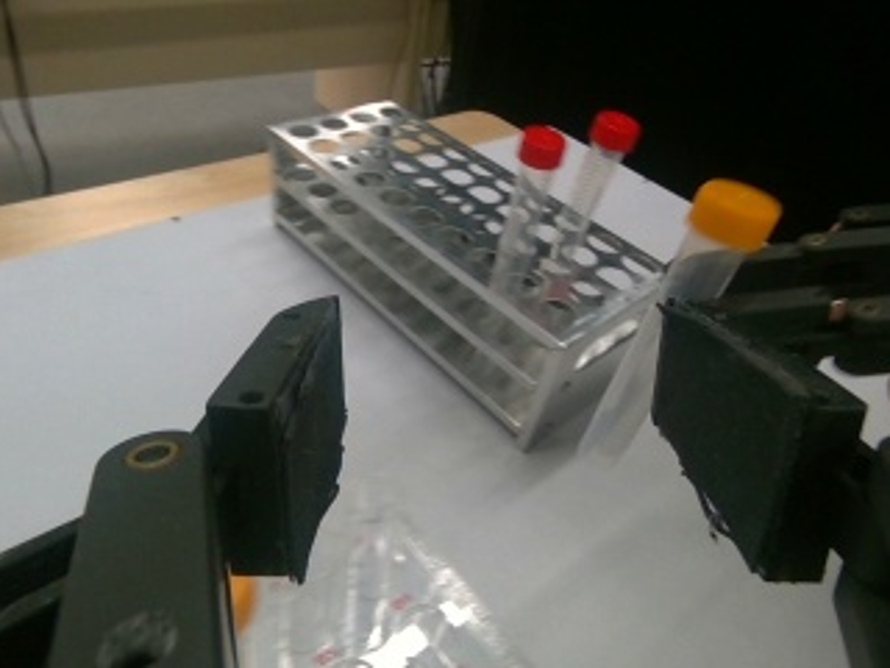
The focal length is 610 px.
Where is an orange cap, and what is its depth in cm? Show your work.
Location: (735, 212)
Opposite edges: (696, 194), (770, 231)
Apparent span = √((770 − 696)² + (231 − 194)²) = 83 px
Real span ≈ 2.1 cm
Distance from the camera = focal length × real span / apparent span = 610 × 2.1 / 83 = 15.4 cm
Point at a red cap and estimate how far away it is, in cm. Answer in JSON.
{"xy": [543, 143], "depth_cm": 26.4}
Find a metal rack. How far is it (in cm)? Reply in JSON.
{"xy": [393, 199], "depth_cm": 33.7}
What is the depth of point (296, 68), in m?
1.634
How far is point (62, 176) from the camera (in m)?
1.761
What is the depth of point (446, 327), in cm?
33.4
